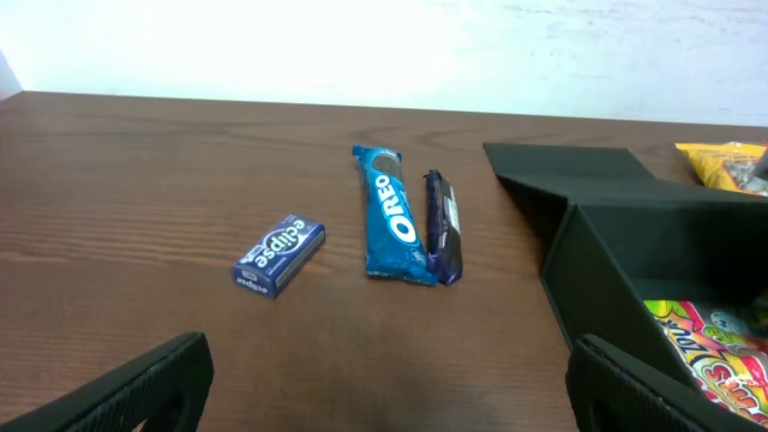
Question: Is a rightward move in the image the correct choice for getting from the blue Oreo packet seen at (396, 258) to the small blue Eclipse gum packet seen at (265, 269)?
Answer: No.

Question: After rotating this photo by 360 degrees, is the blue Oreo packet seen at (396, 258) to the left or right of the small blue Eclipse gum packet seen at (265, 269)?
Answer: Right.

